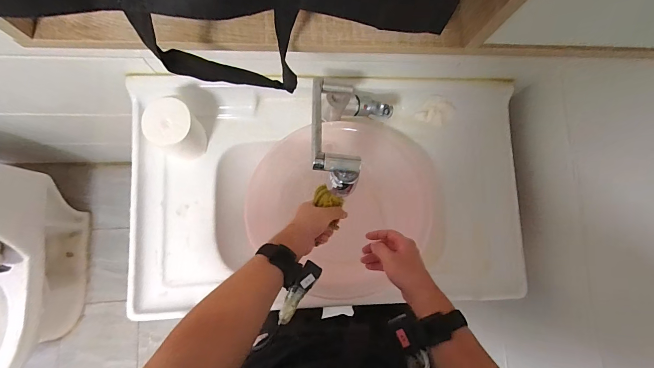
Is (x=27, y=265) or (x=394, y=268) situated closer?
(x=394, y=268)

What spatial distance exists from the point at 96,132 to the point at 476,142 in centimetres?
143.2

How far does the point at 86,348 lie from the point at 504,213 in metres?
1.642

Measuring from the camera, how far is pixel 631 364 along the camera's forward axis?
57.5 centimetres

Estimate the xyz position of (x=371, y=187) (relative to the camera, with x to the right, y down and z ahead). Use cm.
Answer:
(9.9, 0.8, 74.7)

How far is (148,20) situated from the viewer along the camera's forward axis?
0.819 ft

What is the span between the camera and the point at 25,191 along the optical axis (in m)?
0.952

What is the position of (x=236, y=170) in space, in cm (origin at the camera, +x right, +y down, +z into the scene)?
(-20.3, -3.0, 74.6)

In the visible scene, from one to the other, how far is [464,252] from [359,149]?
0.335 m

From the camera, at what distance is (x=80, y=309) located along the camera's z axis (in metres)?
1.347

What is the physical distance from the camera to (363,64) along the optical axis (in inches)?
26.53

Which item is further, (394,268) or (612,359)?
(612,359)

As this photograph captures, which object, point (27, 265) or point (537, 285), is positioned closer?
point (537, 285)

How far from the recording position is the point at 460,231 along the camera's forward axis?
769 millimetres

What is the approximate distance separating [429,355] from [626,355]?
40.3 cm

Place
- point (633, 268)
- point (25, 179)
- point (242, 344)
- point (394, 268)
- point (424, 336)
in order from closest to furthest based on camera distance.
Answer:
point (242, 344), point (424, 336), point (394, 268), point (633, 268), point (25, 179)

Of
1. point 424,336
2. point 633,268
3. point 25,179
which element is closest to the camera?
point 424,336

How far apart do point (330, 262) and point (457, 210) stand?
31.8 cm

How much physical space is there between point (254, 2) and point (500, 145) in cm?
65.5

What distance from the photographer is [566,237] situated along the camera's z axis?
686 millimetres

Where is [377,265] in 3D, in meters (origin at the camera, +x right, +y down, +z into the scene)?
(0.087, 0.142, 0.581)

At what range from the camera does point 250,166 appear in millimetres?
755

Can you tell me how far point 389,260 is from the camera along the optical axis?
0.528 meters
